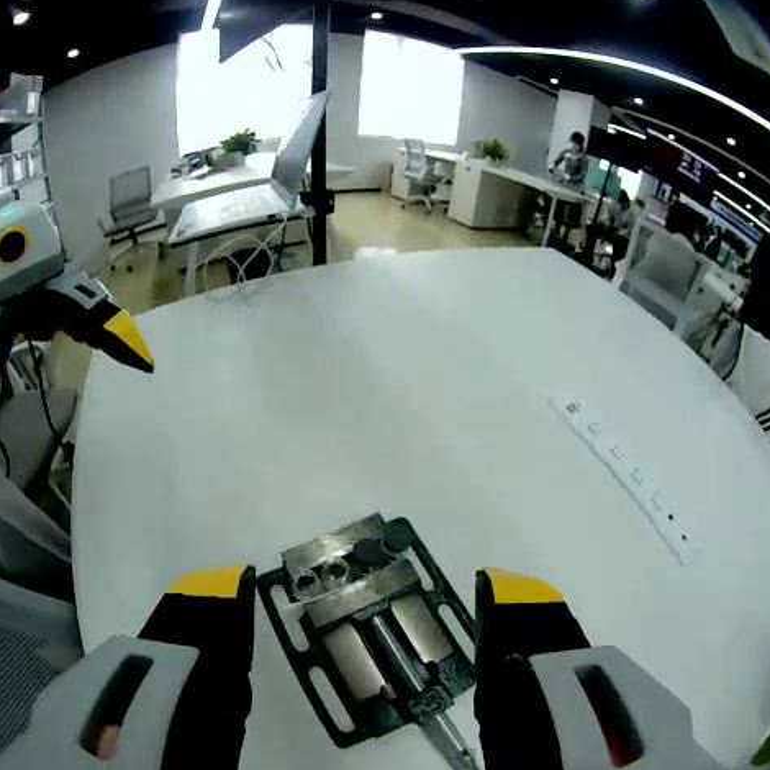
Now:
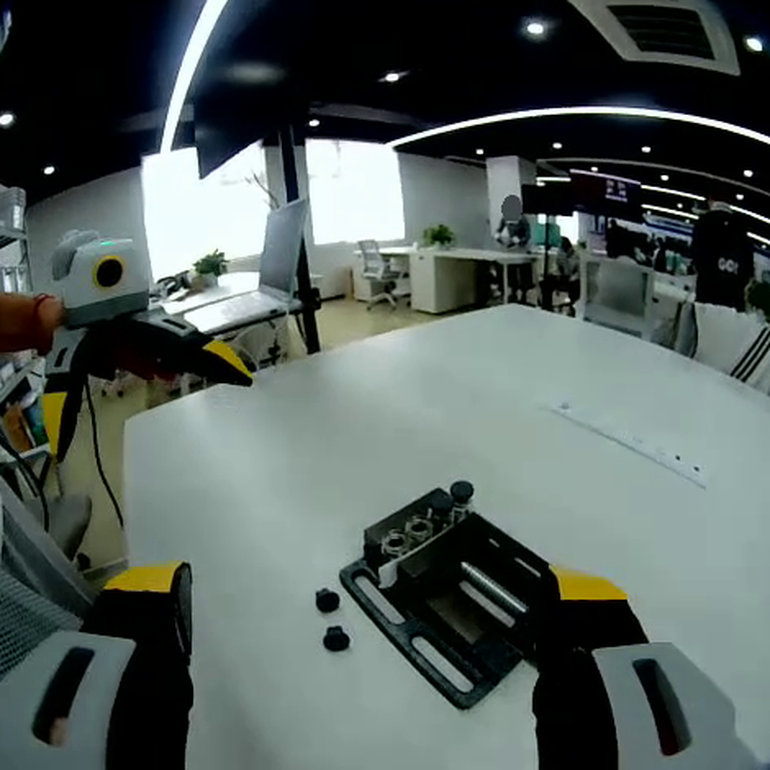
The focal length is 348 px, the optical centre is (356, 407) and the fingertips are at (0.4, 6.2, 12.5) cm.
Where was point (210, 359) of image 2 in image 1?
[111, 339]
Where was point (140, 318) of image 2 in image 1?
[53, 286]
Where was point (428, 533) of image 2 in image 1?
[344, 579]
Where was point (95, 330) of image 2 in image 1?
[9, 307]
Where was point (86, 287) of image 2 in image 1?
out of view
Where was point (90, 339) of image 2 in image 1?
[2, 321]
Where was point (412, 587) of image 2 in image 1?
[314, 631]
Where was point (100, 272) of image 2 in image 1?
[1, 248]
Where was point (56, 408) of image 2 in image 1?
out of view
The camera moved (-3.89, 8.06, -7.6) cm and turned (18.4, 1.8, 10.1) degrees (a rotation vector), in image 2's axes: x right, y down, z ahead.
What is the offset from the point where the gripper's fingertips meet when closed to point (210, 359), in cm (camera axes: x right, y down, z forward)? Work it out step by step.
Match in image 1: (111, 339)
Lens distortion: large, but it mostly cancels out here
Without the rotation = (111, 339) rotated by (-18.4, -1.8, -10.1) degrees = (93, 498)
Parallax in y = 498 - 359 = 139 px
Pixels from centre = 498 - 407 = 91 px
Depth = (focal length * move down - pixels from centre * move ahead) / parallax = (348 * 8.06 - 91 * (-7.6)) / 139 = (2804.88 - (-691.6)) / 139 = 3496.48 / 139 = 25.2 cm
Right of the camera ~ -11.3 cm
Down from the camera ~ -3.7 cm
From the fingertips = (right, down, depth) - fingertips = (-11.3, -3.7, 25.2) - (0.4, 6.2, 12.5) = (-11.7, -9.9, 12.7) cm
Between the fingers? no
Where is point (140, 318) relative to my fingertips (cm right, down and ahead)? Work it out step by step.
Match in image 1: (53, 286)
Lens distortion: large, but it mostly cancels out here
Without the rotation = (53, 286) rotated by (-18.4, -1.8, -10.1) degrees = (37, 455)
Parallax in y = 455 - 318 = 137 px
Pixels from centre = 455 - 407 = 48 px
Depth = (focal length * move down - pixels from centre * move ahead) / parallax = (348 * 8.06 - 48 * (-7.6)) / 137 = (2804.88 - (-364.8)) / 137 = 3169.68 / 137 = 23.1 cm
Right of the camera ~ -17.1 cm
Down from the camera ~ -7.0 cm
From the fingertips = (right, down, depth) - fingertips = (-17.1, -7.0, 23.1) - (0.4, 6.2, 12.5) = (-17.5, -13.2, 10.6) cm
Between the fingers? no
